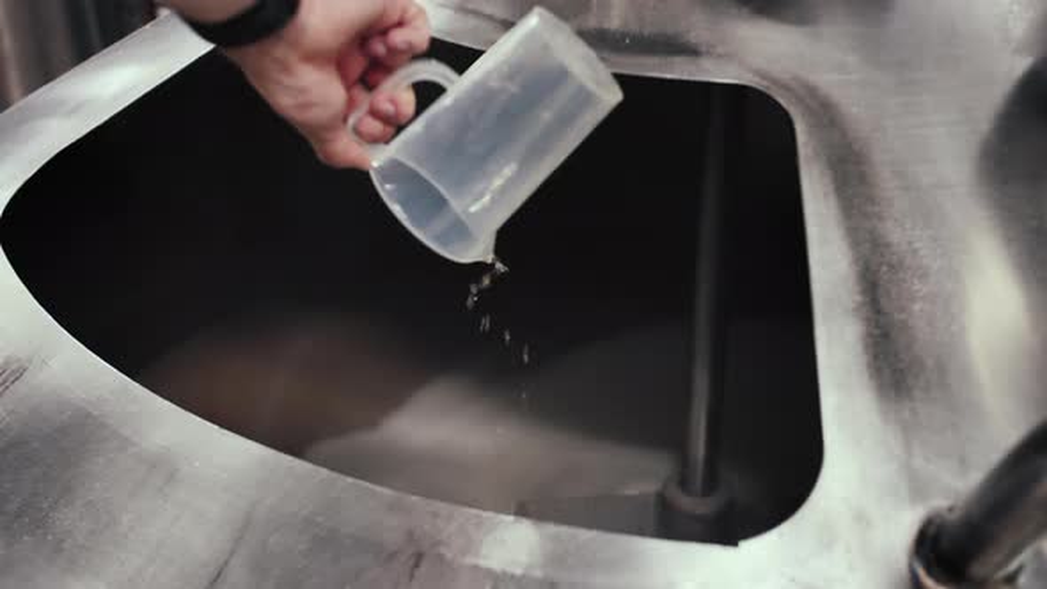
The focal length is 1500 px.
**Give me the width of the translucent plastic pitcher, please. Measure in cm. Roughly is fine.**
12

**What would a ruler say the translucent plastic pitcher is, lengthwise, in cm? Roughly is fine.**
18

